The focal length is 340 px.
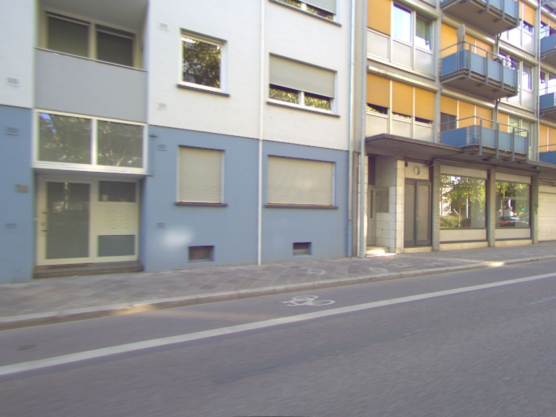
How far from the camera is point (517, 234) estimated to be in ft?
56.1

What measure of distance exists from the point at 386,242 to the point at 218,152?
7.08 metres

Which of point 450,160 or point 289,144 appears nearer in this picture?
point 289,144

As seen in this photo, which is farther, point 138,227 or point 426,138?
point 426,138

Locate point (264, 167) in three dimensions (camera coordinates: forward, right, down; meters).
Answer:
(9.54, -0.38, -1.09)

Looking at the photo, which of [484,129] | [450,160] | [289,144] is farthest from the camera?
[450,160]

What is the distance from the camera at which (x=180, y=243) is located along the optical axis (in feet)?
27.4

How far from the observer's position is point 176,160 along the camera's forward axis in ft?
27.5

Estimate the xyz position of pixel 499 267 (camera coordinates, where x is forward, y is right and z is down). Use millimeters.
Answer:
(10461, 6707, 1703)

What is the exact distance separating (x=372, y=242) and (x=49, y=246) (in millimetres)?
10295

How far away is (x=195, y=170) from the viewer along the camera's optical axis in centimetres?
868

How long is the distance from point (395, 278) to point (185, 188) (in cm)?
569

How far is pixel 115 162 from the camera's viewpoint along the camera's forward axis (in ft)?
25.4

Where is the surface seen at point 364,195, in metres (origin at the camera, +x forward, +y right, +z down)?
(11.48, 2.89, -0.41)

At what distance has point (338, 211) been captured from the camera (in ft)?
35.9

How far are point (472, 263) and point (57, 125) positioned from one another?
11939 millimetres

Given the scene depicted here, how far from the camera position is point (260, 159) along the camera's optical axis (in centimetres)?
952

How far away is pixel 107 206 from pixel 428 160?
11.3 metres

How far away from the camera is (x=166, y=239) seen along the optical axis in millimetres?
8189

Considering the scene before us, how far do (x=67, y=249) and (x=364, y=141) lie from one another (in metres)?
9.07

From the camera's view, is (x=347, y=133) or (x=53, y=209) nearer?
(x=53, y=209)

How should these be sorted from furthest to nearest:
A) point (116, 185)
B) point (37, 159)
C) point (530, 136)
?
point (530, 136), point (116, 185), point (37, 159)

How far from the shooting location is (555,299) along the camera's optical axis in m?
6.39
